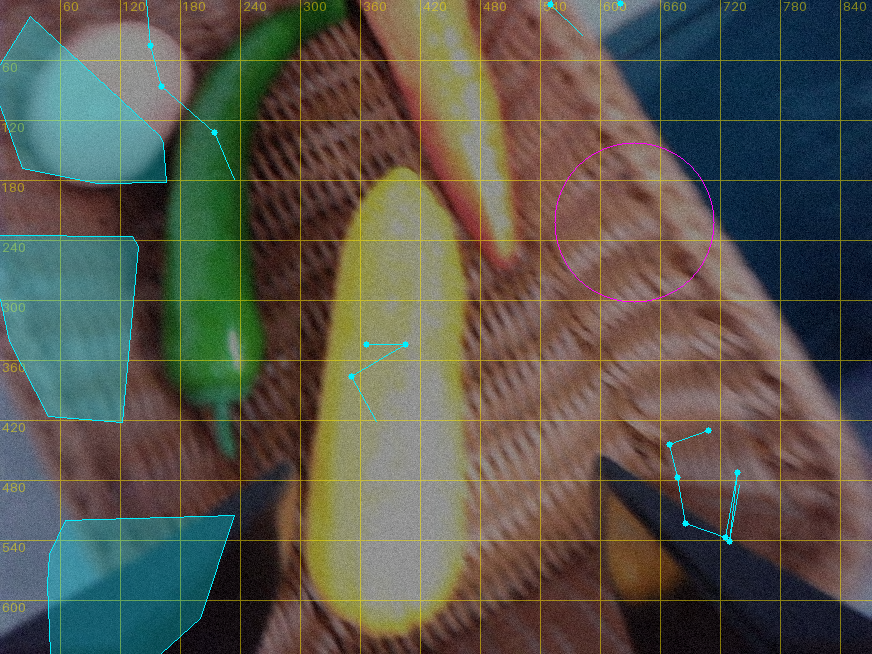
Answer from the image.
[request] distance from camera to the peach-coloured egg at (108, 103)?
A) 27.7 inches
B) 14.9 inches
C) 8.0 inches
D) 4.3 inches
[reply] C
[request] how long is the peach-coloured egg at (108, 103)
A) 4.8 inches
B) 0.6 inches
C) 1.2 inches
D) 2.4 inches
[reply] D
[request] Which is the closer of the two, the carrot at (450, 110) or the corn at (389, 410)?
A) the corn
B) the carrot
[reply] A
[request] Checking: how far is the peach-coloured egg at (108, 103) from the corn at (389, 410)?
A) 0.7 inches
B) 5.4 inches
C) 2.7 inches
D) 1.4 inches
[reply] B
